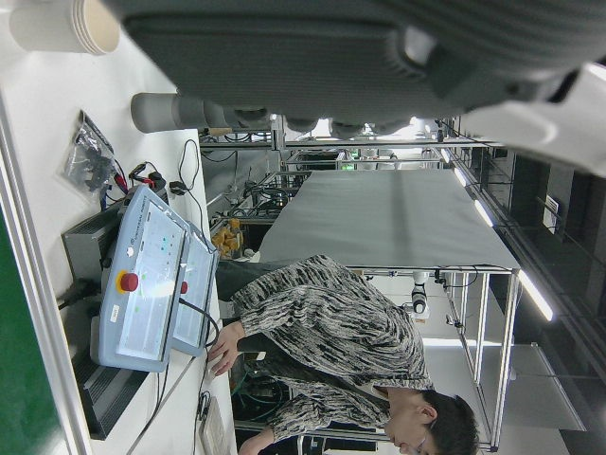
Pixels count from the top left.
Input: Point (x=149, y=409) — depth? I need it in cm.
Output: 94.7
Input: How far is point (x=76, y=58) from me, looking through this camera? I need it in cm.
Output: 73.9
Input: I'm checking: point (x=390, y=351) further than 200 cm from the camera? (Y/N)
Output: N
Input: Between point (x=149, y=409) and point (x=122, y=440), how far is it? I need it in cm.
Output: 9.6
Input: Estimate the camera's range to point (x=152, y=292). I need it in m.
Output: 0.799
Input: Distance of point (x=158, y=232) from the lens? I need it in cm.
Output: 82.6
